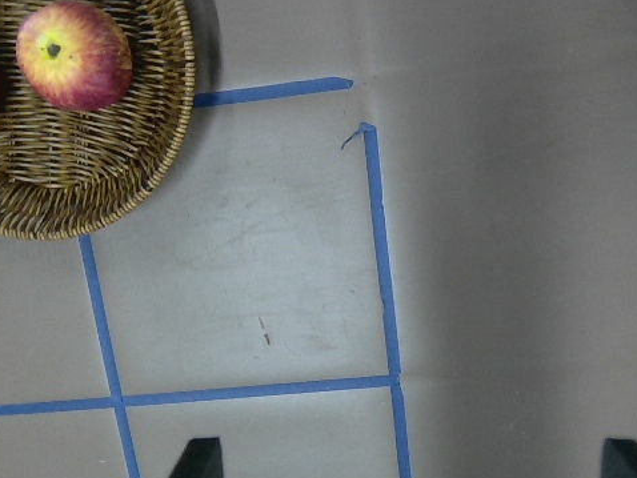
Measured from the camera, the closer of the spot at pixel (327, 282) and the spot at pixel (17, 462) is the spot at pixel (327, 282).
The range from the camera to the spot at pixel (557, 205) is 458 mm.
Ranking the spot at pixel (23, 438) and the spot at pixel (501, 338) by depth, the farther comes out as the spot at pixel (23, 438).
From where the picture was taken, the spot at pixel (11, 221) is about 485 mm away.
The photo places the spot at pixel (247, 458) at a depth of 543 mm.
